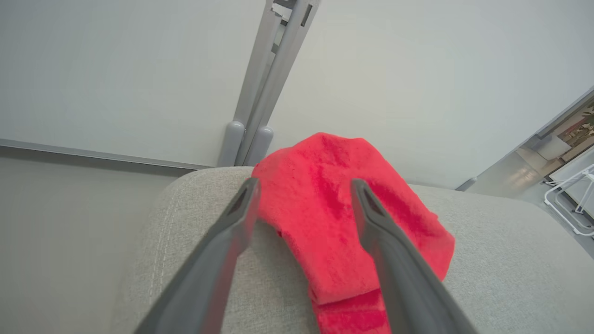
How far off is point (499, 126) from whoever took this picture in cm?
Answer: Point (499, 126) sits about 63.0 cm away.
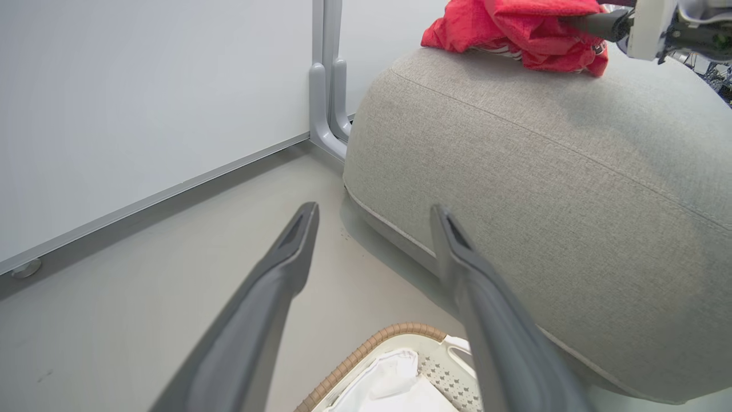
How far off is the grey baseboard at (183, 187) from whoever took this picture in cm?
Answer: The grey baseboard at (183, 187) sits about 48.9 cm away.
